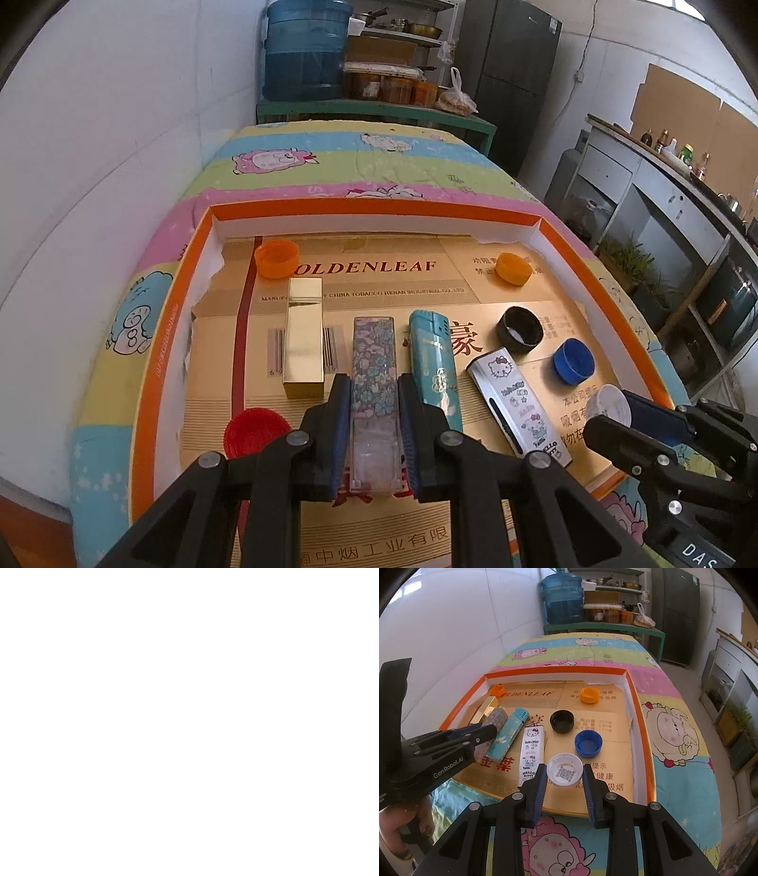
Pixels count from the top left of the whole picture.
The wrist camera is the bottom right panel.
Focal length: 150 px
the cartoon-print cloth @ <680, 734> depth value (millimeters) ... 168
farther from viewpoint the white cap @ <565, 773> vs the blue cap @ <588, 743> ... blue cap
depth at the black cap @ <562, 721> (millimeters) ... 186
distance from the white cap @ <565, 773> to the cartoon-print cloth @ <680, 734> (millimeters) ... 178
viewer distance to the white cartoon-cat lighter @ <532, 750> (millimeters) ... 157
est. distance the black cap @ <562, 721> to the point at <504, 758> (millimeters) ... 88
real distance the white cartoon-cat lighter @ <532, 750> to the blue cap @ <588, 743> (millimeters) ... 64
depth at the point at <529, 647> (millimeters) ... 477
